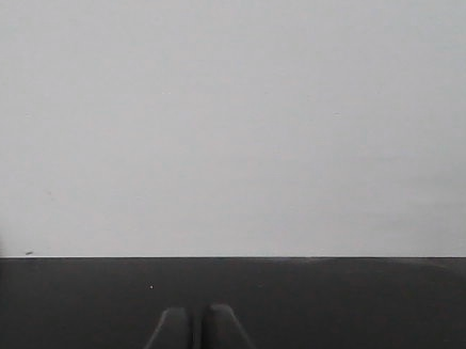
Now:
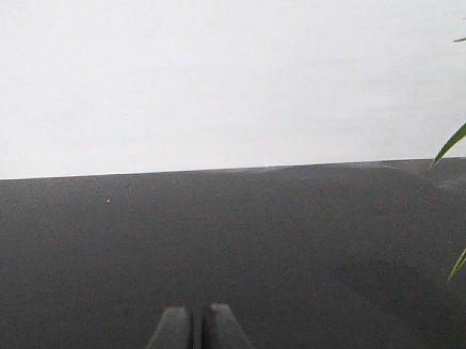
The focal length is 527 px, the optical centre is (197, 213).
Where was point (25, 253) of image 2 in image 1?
[70, 342]
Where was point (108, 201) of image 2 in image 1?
[151, 287]
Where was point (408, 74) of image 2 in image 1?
[455, 173]
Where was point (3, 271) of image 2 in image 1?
out of view
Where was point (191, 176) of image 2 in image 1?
[233, 264]
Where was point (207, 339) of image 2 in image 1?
on the gripper
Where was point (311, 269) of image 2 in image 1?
out of view
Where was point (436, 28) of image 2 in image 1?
out of view
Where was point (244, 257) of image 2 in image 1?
out of view
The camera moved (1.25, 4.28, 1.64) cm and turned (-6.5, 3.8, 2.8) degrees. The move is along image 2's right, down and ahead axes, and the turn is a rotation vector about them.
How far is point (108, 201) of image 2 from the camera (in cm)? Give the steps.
In image 1: (151, 287)
Lens distortion: small
Without the rotation = (151, 287) rotated by (6.5, -3.8, -2.8) degrees = (118, 230)
Shift in y = 230 - 201 = 29 px
Pixels from centre = 230 - 213 = 17 px
Depth = (focal length * move down - pixels from centre * move ahead) / shift = (527 * 4.28 - 17 * 1.64) / 29 = (2255.56 - 27.88) / 29 = 2227.68 / 29 = 76.8 cm
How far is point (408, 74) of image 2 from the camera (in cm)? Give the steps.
In image 1: (455, 173)
Lens distortion: small
Without the rotation = (455, 173) rotated by (6.5, -3.8, -2.8) degrees = (413, 103)
Shift in y = 103 - 74 = 29 px
Pixels from centre = 103 - 213 = -110 px
Depth = (focal length * move down - pixels from centre * move ahead) / shift = (527 * 4.28 - (-110) * 1.64) / 29 = (2255.56 - (-180.4)) / 29 = 2435.96 / 29 = 84.0 cm
